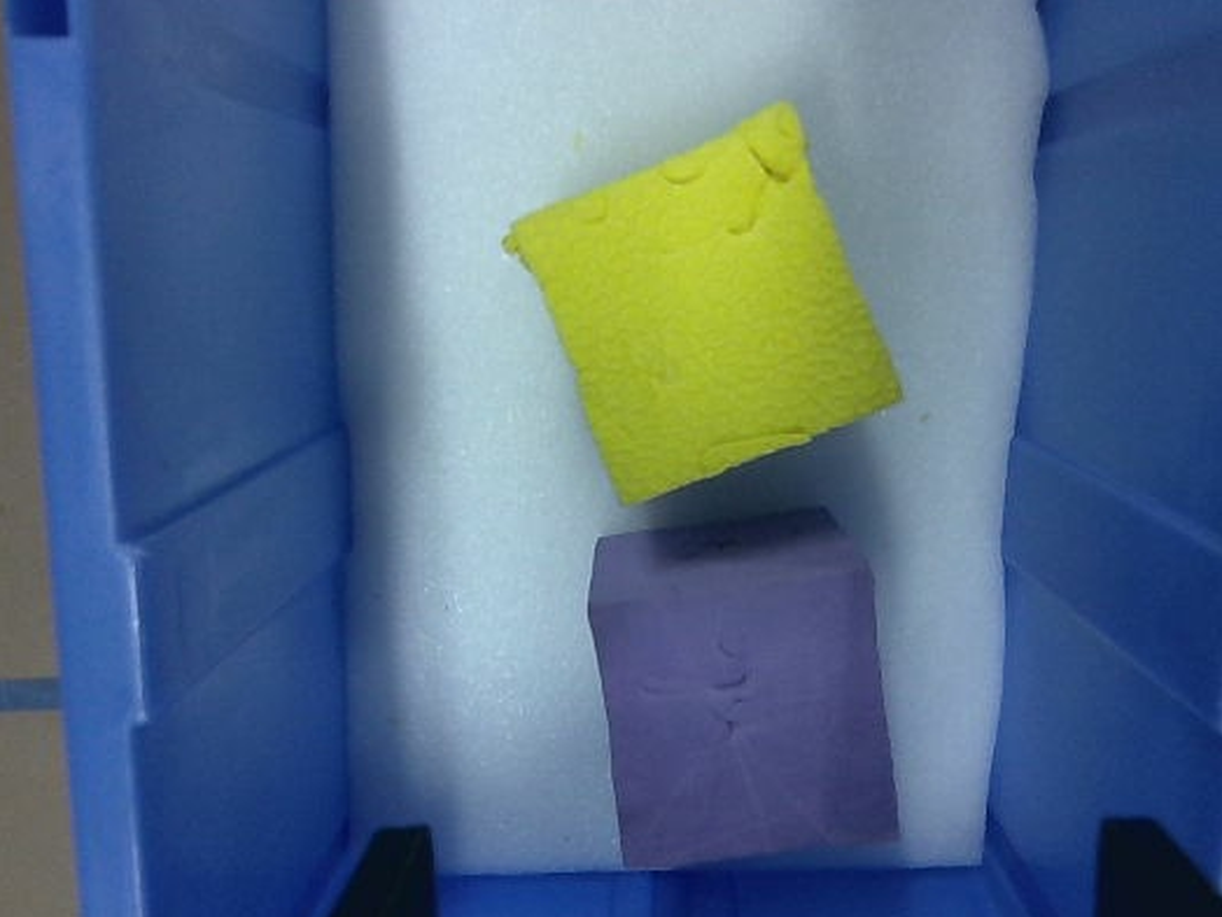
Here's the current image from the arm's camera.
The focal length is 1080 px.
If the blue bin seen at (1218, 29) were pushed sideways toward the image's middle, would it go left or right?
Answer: left
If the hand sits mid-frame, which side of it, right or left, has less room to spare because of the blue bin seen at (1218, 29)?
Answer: right
